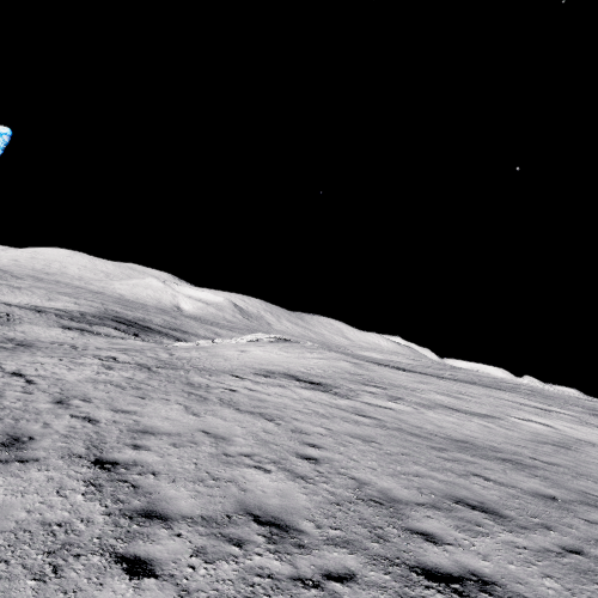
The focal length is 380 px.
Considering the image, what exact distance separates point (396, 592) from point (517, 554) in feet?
8.33

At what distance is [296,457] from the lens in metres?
8.74

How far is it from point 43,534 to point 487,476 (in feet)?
29.7

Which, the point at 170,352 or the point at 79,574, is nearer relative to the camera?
the point at 79,574

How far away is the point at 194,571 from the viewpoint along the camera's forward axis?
4.47m

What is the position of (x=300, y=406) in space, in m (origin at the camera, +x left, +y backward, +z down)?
(-0.04, -14.58, 4.05)

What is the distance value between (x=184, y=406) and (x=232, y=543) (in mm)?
7927

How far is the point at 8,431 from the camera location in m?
8.35

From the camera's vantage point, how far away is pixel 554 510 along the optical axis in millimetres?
7964

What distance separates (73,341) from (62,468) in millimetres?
32245

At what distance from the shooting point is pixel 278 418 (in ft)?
40.3

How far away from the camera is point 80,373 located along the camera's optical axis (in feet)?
54.9

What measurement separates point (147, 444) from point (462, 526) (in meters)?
6.34

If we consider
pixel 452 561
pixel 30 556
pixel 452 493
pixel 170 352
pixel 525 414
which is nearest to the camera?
pixel 30 556

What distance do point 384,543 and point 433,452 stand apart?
5.77 meters

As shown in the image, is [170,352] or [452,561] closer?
[452,561]

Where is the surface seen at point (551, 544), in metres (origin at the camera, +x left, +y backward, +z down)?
(-3.98, -6.35, 3.89)

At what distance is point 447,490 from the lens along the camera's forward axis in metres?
8.00

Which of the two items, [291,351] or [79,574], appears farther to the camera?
[291,351]

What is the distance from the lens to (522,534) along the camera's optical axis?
21.6ft

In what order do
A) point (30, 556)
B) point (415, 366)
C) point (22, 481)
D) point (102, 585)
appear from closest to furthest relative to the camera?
point (102, 585), point (30, 556), point (22, 481), point (415, 366)

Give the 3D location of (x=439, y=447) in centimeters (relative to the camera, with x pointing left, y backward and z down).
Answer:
(-405, -1145, 434)

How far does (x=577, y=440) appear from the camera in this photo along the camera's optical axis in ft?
54.2
